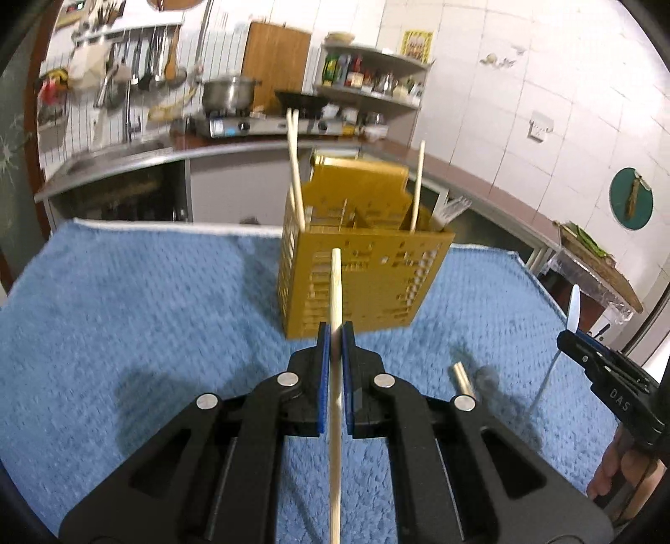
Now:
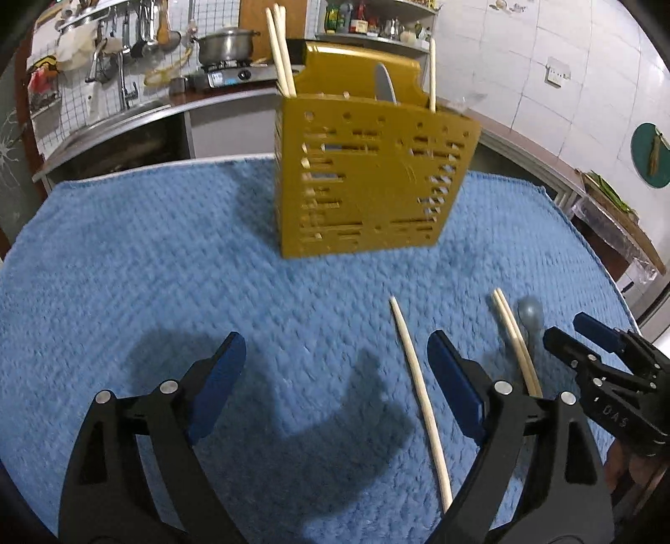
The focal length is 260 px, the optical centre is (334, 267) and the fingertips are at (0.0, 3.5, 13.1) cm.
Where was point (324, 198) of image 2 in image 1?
[323, 299]
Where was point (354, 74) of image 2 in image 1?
[352, 184]
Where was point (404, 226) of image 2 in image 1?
[384, 314]
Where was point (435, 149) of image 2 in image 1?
[413, 259]
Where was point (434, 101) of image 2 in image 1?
[417, 205]
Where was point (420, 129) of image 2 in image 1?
[402, 247]
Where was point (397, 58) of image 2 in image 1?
[389, 166]
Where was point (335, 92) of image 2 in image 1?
[335, 201]
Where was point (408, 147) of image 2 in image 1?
[391, 261]
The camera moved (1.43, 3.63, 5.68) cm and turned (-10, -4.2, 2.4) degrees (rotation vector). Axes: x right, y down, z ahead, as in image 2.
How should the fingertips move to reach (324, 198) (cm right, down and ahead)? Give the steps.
Match in image 1: (323, 299)
Lens distortion: small
Corrected for the turn = (323, 299) rotated by (10, 4.2, -2.4) degrees = (343, 253)
Shift in y = 253 - 198 = 55 px
Pixels from centre = 253 - 267 = -14 px
Depth = (focal length * move down - pixels from centre * move ahead) / shift = (260 * 3.63 - (-14) * 5.68) / 55 = (943.8 - (-79.52)) / 55 = 1023.32 / 55 = 18.6 cm
Right of the camera = (x - centre x) * depth / focal length = (324 - 334) * 18.6 / 260 = -0.7 cm
Down from the camera = (y - centre y) * depth / focal length = (198 - 267) * 18.6 / 260 = -4.9 cm
From the fingertips = (right, down, depth) - fingertips = (-0.7, -4.9, 18.6) - (0.0, 3.5, 13.1) = (-0.7, -8.4, 5.5) cm
If I closed now, would that point be between the fingertips? no
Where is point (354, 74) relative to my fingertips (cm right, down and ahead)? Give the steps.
Match in image 1: (352, 184)
Lens distortion: too large to triangulate
Depth: about 17.2 cm
Right of the camera: about 1.7 cm
Down from the camera: about -16.0 cm
From the fingertips = (right, down, depth) - fingertips = (1.7, -16.0, 17.2) - (0.0, 3.5, 13.1) = (1.7, -19.5, 4.1) cm
If I closed now, would that point be between the fingertips? no
